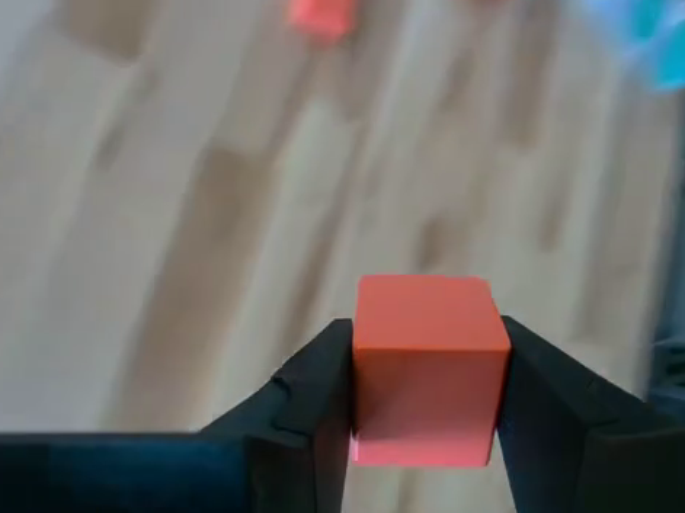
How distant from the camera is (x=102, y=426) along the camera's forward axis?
232mm

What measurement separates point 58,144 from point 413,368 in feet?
0.712

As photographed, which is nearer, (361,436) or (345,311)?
(361,436)

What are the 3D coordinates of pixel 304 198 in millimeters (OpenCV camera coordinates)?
(-21, -34, 277)

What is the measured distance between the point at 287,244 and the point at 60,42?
144 mm

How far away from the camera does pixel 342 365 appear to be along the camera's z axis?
0.082 meters

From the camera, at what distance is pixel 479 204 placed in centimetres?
32.9

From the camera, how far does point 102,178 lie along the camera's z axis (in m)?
0.236

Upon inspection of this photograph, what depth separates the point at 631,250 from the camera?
0.396m

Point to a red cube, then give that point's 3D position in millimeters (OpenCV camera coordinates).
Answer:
(429, 368), at (16, 21, 86)

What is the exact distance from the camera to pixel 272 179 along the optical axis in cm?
27.0

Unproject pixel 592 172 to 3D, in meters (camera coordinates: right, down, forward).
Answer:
(0.210, -0.071, 0.379)

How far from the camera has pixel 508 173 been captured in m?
0.341

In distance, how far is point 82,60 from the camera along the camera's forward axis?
0.235 metres

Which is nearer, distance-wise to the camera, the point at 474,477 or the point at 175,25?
the point at 175,25

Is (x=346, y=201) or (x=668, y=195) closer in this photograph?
(x=346, y=201)

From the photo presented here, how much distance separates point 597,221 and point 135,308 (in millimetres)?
348

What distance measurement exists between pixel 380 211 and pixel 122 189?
144 millimetres
